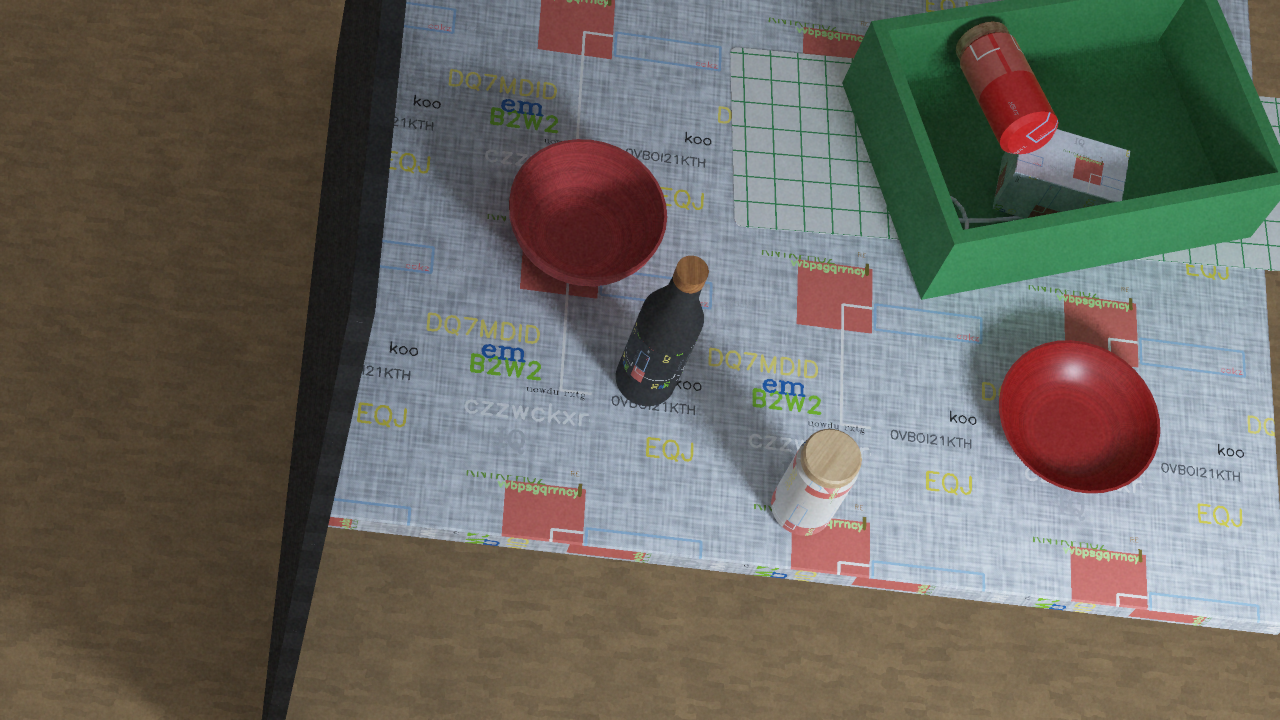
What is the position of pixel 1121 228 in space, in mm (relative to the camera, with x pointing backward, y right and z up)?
(-2782, 485, 132)

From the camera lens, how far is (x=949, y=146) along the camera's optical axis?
2.885 metres

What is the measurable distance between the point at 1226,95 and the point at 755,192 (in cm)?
50.7

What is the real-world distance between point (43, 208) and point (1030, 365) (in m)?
1.431

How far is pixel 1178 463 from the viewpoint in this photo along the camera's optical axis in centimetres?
277.5

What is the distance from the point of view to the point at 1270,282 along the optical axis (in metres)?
3.873

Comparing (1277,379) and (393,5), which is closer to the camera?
(393,5)

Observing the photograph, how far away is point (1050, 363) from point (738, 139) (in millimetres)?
393

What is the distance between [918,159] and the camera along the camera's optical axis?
274.2 centimetres

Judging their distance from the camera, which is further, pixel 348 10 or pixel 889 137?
pixel 348 10

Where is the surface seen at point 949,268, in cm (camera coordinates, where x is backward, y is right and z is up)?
(-274.7, 30.8, 9.1)

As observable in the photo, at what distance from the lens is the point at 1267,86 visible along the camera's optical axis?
13.189ft

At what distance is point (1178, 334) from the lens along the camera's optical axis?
2.841m

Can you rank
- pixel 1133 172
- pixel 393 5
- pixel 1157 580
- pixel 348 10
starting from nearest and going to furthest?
pixel 393 5, pixel 1157 580, pixel 1133 172, pixel 348 10

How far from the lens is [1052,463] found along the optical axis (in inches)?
108.01

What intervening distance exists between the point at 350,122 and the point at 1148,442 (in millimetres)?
856

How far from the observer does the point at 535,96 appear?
2823 mm
